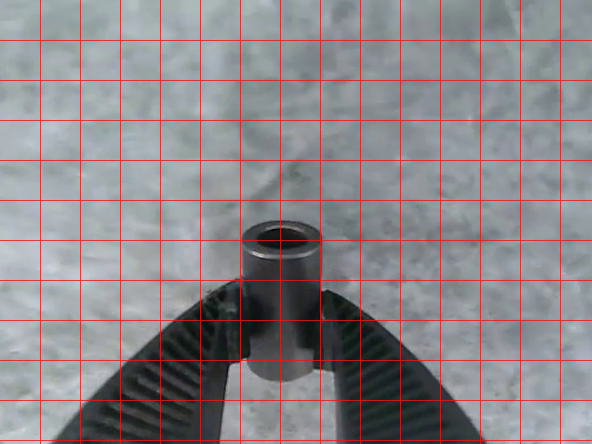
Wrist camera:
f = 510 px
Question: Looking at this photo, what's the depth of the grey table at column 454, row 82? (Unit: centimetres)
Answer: Depth: 12.7cm.

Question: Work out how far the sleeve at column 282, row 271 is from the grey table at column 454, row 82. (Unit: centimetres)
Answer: That's roughly 6.4cm.

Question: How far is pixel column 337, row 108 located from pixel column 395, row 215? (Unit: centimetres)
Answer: It comes to 3.2cm.

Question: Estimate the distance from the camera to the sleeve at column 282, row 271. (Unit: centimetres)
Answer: The sleeve at column 282, row 271 sits about 11.3cm away.

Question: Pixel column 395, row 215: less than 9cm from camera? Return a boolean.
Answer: False

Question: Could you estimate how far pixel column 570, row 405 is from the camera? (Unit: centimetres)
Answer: Around 14.8cm.

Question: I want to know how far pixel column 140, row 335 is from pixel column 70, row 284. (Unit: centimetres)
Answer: That's roughly 2.3cm.

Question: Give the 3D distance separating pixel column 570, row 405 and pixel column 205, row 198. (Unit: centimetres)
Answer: They're about 12.0cm apart.

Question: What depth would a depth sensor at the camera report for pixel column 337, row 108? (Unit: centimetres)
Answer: Its depth is about 12.9cm.

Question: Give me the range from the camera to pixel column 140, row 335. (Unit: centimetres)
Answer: Roughly 14.6cm from the viewpoint.

